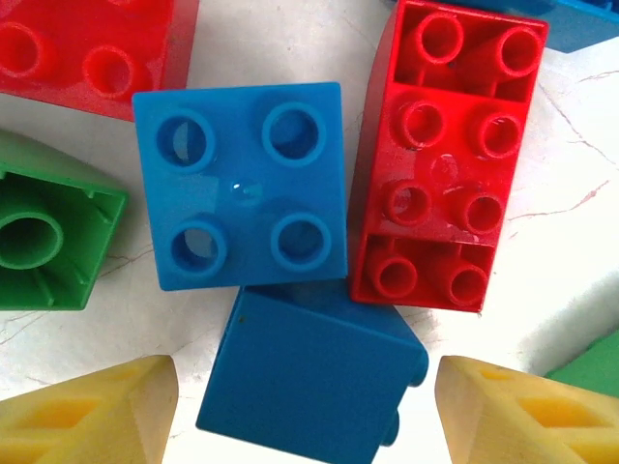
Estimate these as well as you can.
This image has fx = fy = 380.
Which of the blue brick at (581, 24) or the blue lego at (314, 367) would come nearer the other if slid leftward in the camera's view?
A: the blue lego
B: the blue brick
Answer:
B
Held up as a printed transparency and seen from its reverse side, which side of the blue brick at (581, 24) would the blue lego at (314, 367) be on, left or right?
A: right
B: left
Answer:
A
